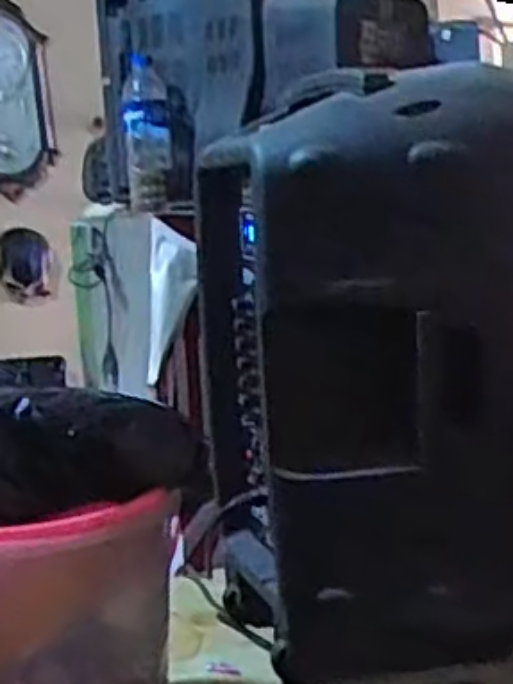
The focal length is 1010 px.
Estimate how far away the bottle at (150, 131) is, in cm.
161.9
